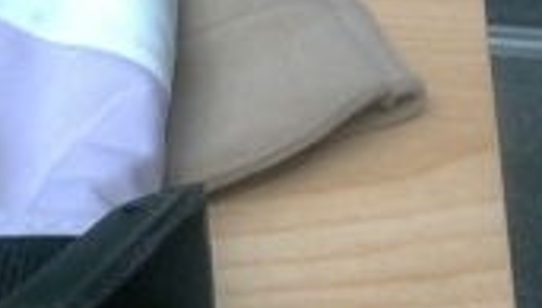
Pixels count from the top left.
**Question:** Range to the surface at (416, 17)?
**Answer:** 22.4 cm

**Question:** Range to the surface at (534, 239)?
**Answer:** 90.5 cm

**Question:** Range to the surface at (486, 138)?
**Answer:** 17.8 cm

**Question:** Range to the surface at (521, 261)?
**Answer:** 88.0 cm

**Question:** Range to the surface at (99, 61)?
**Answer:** 16.2 cm

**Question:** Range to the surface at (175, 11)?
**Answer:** 18.9 cm

